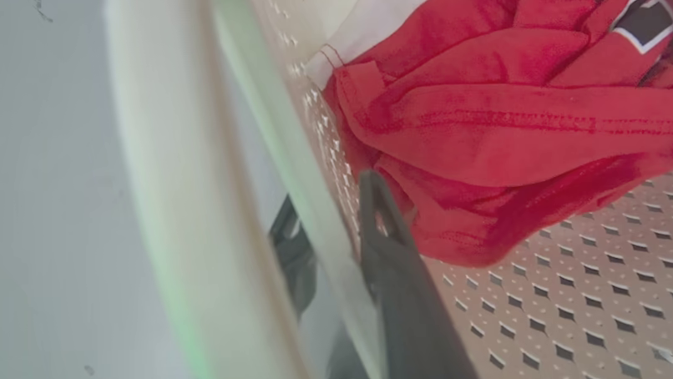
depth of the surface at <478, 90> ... 7.3 in
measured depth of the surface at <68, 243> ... 17.4 in
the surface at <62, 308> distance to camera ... 18.1 in
